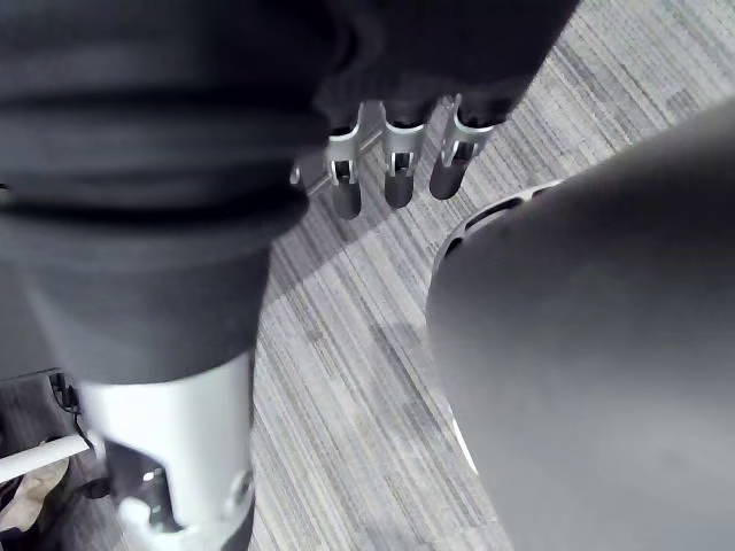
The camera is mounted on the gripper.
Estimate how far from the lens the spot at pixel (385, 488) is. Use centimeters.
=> 73.3
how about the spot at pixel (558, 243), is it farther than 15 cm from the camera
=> no
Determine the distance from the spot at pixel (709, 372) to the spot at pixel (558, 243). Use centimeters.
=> 5.4
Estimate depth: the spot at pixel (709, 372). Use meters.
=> 0.075
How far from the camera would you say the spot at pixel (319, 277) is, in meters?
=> 0.816
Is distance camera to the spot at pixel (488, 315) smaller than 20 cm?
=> yes
